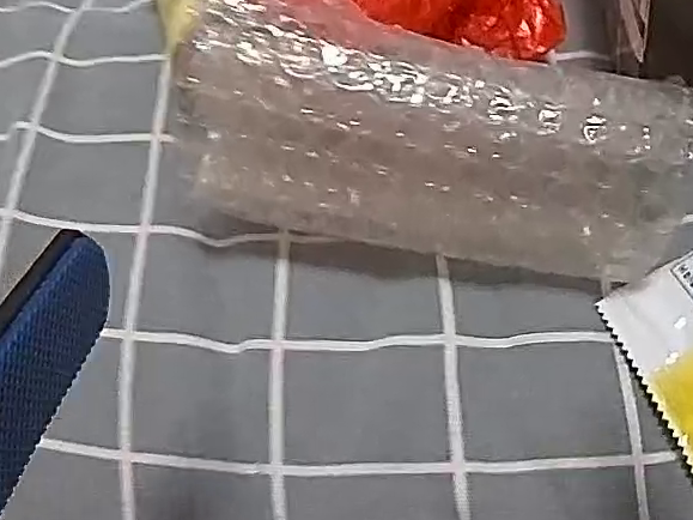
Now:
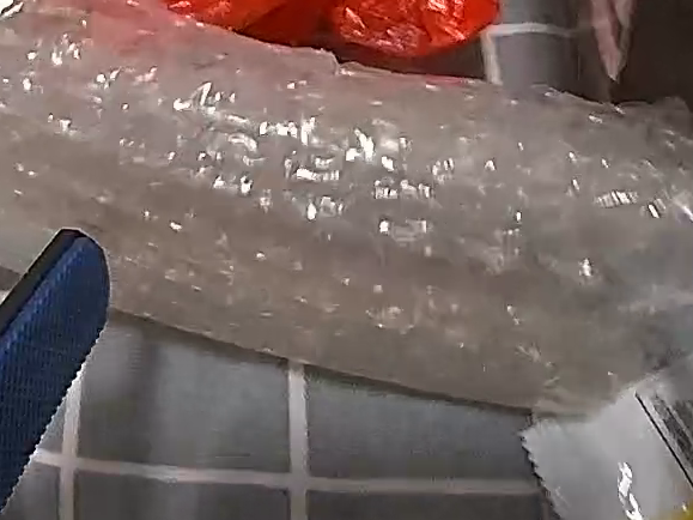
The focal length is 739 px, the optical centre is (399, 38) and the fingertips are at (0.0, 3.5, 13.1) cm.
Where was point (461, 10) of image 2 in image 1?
[539, 35]
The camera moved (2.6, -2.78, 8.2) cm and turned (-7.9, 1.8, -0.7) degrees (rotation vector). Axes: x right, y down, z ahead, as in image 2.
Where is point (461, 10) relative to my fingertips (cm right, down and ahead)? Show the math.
In image 1: (539, 35)
Lens distortion: small
Without the rotation = (539, 35) rotated by (7.9, -1.8, 0.7) degrees = (517, -66)
Parallax in y = -66 - 10 = -76 px
Pixels from centre = -66 - 38 = -104 px
Depth = (focal length × move down - pixels from centre × move ahead) / parallax = (739 × (-2.78) - (-104) × 8.2) / (-76) = (-2054.42 - (-852.8)) / (-76) = -1201.62 / (-76) = 15.8 cm
Right of the camera = (x - centre x) × depth / focal length = (461 - 399) × 15.8 / 739 = 1.3 cm
Down from the camera = (y - centre y) × depth / focal length = (10 - 38) × 15.8 / 739 = -0.6 cm
Offset = (right, down, depth) - fingertips = (1.3, -0.6, 15.8) - (0.0, 3.5, 13.1) = (1.3, -4.1, 2.7) cm
Between the fingers? no
